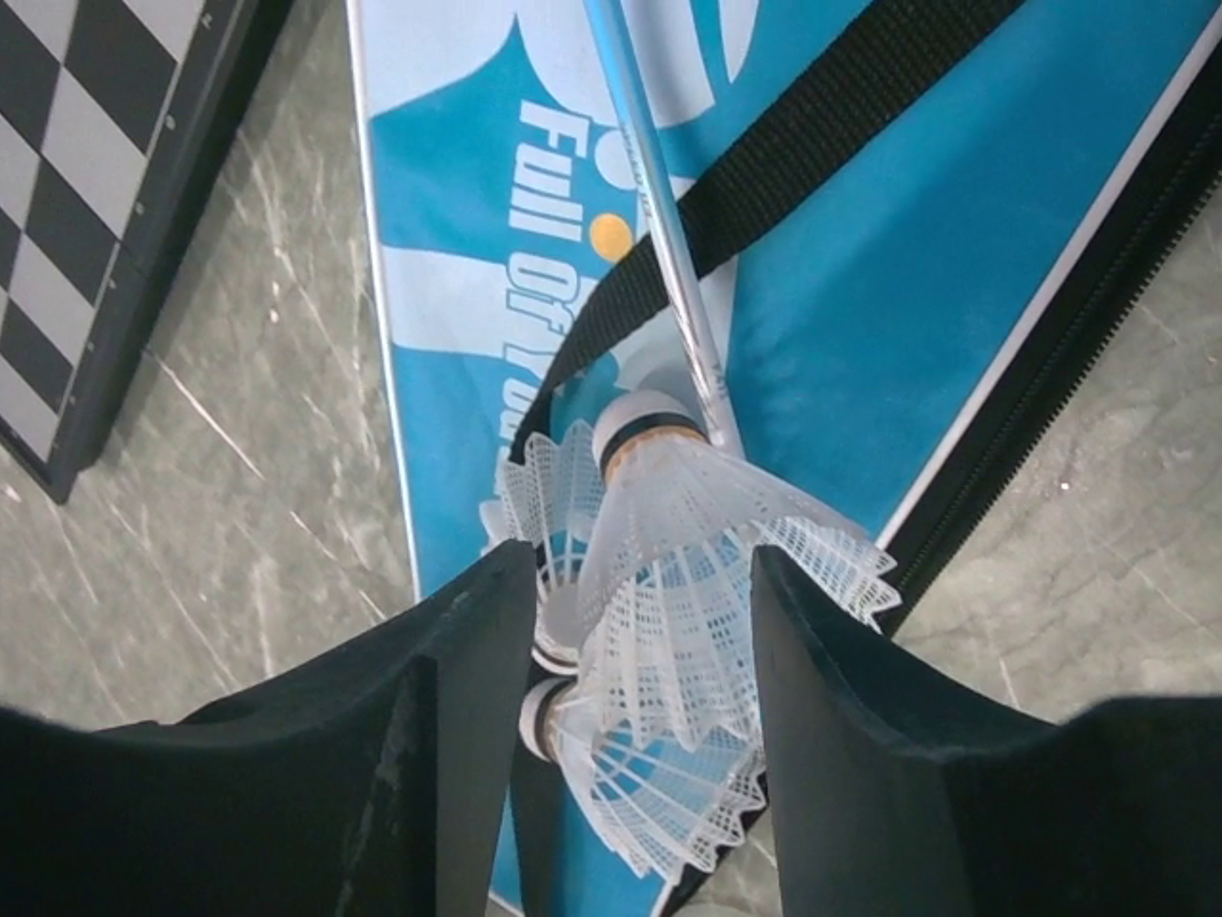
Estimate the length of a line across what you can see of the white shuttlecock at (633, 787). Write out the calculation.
Actual span ≈ 6.3 cm
Opposite edges: (541, 757), (741, 822)
Span in pixels = sqrt((741 - 541)^2 + (822 - 757)^2) = 210 px
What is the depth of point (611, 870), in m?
0.30
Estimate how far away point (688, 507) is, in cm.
16.2
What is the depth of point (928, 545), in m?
0.20
